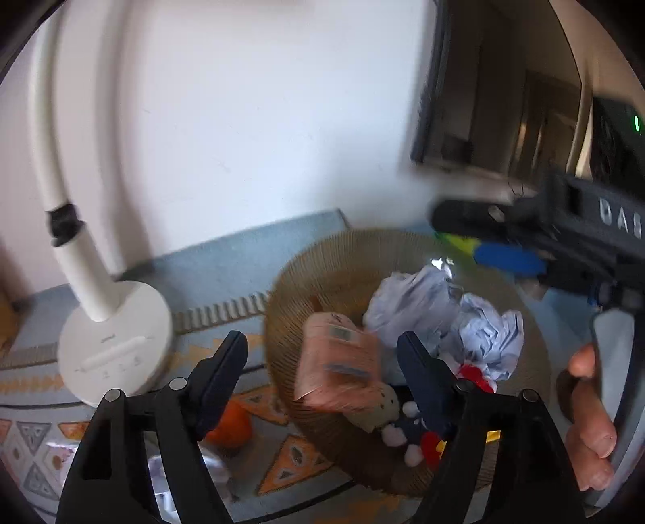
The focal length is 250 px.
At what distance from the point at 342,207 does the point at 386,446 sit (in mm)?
302

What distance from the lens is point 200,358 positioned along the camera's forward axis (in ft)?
0.656

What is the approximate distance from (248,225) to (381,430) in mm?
265

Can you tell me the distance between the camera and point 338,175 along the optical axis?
31.2cm

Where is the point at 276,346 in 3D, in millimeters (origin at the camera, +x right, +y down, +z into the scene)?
(-32, 56, 174)

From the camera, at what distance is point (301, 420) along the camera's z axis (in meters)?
0.141

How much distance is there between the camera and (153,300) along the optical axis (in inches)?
8.63

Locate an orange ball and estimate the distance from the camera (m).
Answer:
(229, 423), 0.142 m

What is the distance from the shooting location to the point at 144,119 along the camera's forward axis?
6.34 inches

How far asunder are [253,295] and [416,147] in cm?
25.3

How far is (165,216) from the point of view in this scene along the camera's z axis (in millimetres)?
236

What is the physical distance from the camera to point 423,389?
0.247 ft

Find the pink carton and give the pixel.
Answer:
(338, 362)

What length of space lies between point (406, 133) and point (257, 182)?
22.6 centimetres

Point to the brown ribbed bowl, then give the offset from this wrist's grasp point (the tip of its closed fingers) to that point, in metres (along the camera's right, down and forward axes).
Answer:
(322, 262), offset (0.003, -0.041, 0.104)

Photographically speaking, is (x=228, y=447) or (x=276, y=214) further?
(x=276, y=214)

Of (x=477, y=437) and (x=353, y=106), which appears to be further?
(x=353, y=106)

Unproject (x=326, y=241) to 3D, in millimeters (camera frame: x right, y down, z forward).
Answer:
(6, -27, 238)

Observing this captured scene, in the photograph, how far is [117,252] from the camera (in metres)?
0.219

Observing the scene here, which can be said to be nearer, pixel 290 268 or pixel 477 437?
pixel 477 437
